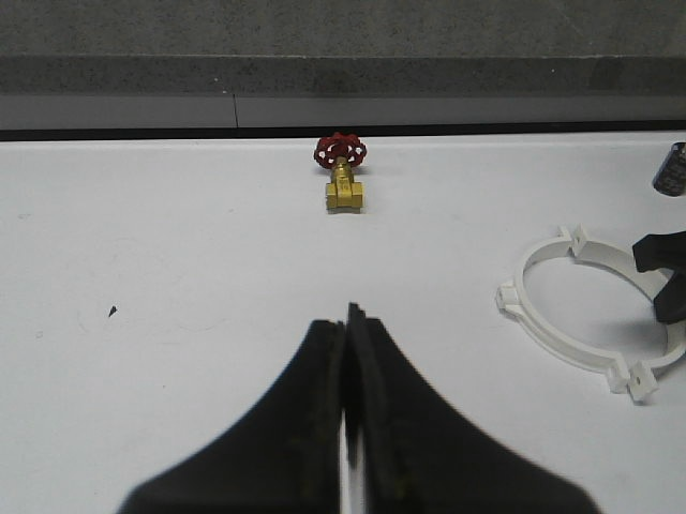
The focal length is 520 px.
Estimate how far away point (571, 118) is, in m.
0.60
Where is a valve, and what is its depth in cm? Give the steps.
Position in the image: (339, 152)
Edges: (340, 133), (340, 207)
Apparent size = 207 − 133 = 74 px
Physical size ≈ 7.3 cm
Distance from the camera = focal length × physical size ÷ apparent size = 520 × 7.3 ÷ 74 = 51.3 cm
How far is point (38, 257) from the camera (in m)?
0.44
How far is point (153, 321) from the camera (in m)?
0.40
